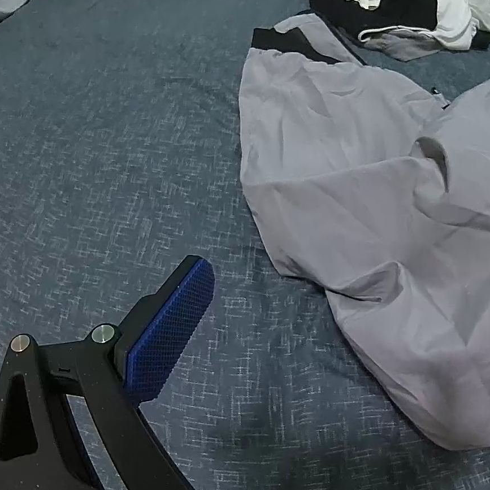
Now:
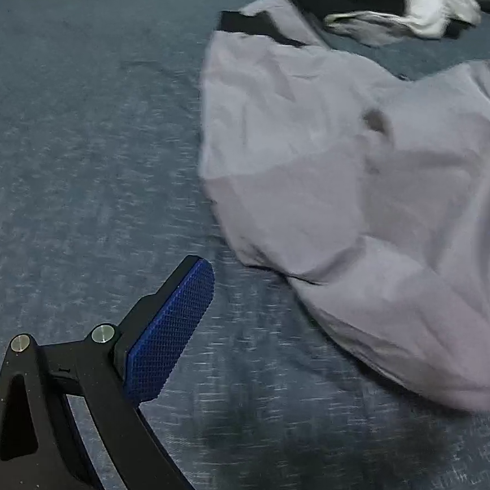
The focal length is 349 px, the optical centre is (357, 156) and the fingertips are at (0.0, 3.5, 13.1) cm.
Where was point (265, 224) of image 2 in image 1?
[302, 238]
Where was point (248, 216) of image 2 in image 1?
[286, 229]
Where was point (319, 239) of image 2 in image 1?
[355, 255]
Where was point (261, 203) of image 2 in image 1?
[298, 217]
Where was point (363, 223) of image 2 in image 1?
[401, 239]
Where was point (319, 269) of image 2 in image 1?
[355, 285]
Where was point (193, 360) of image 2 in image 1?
[230, 365]
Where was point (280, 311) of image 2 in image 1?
[315, 319]
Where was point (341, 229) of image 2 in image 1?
[378, 245]
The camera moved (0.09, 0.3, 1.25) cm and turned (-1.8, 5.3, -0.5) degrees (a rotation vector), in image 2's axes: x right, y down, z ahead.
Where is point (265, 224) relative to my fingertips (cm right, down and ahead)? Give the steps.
Same point in image 1: (302, 238)
Lens distortion: small
With the camera's turn undone = (302, 238) rotated by (1.8, -5.3, 0.5) degrees = (268, 227)
Disparity in x = 268 − 265 = 3 px, too small to triangulate
Estimated depth ≈ 27.5 cm
Right of the camera ≈ -7.5 cm
Down from the camera ≈ 5.6 cm
From the fingertips = (right, down, depth) − fingertips = (-7.5, 5.6, 27.5) − (0.0, 3.5, 13.1) = (-7.5, 2.1, 14.4) cm
Between the fingers? no
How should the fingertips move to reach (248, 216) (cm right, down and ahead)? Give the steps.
Same point in image 1: (286, 229)
Lens distortion: small
With the camera's turn undone = (286, 229) rotated by (1.8, -5.3, 0.5) degrees = (252, 218)
Disparity in x = 252 − 248 = 4 px, too small to triangulate
Estimated depth ≈ 27.7 cm
Right of the camera ≈ -9.0 cm
Down from the camera ≈ 5.0 cm
From the fingertips = (right, down, depth) − fingertips = (-9.0, 5.0, 27.7) − (0.0, 3.5, 13.1) = (-9.0, 1.5, 14.6) cm
Between the fingers? no
